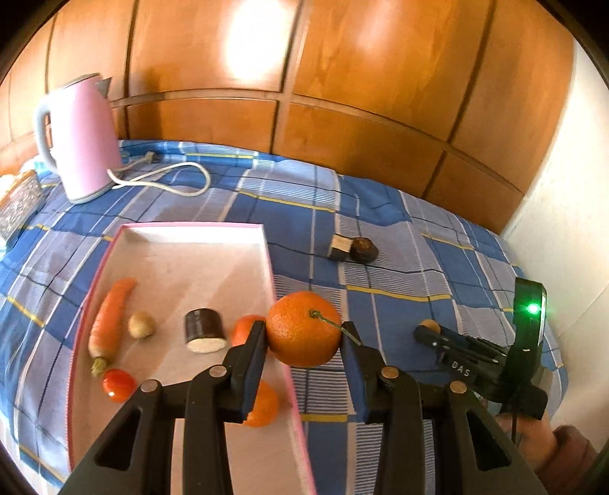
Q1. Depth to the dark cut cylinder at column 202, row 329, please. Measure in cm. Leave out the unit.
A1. 16.6

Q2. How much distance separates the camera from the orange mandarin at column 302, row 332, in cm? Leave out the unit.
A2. 10.1

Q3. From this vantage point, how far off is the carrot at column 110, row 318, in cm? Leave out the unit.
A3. 15.4

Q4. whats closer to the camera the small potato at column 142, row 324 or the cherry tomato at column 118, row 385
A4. cherry tomato

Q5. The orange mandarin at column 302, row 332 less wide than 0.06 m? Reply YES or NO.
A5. YES.

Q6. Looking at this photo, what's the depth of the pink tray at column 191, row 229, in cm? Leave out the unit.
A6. 25.8

